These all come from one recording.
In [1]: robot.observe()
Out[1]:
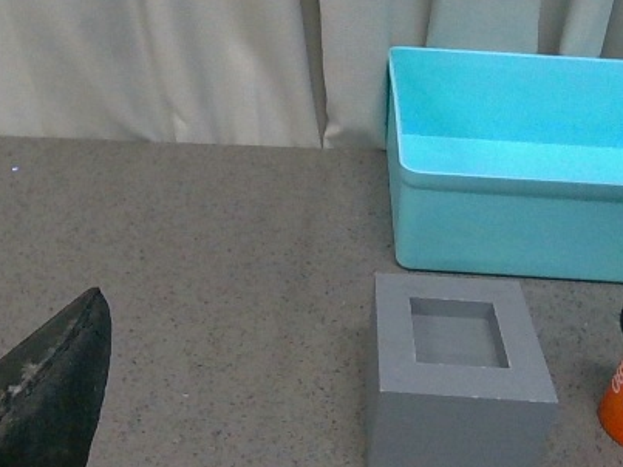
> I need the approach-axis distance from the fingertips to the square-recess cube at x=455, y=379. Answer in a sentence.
The forward offset of the square-recess cube at x=455, y=379 from the gripper's fingertips along the gripper's pointing direction is 0.148 m.
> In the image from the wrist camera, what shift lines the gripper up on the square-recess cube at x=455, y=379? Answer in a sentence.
Before approaching the square-recess cube at x=455, y=379, the arm must first move 0.070 m to the right and 0.177 m down.
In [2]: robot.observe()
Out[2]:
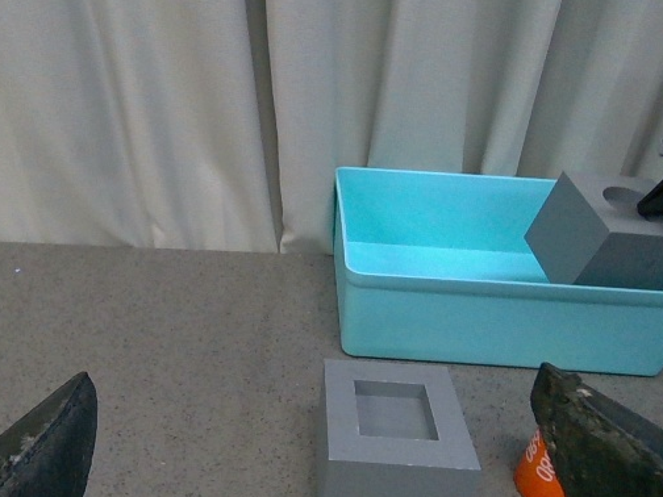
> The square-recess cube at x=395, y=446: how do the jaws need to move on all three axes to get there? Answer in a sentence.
Measured from the fingertips in the gripper frame, the square-recess cube at x=395, y=446 lies 0.074 m to the right, 0.178 m down and 0.152 m forward.
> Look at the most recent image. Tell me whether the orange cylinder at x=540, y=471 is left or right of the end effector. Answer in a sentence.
To center on the orange cylinder at x=540, y=471, the arm must translate right.
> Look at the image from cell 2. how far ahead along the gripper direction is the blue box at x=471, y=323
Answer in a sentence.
The fingertips would come level with the blue box at x=471, y=323 after a forward move of 0.308 m.
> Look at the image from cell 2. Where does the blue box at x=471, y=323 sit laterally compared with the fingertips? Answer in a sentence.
To line the gripper up with the blue box at x=471, y=323, it needs to move 0.179 m to the right.
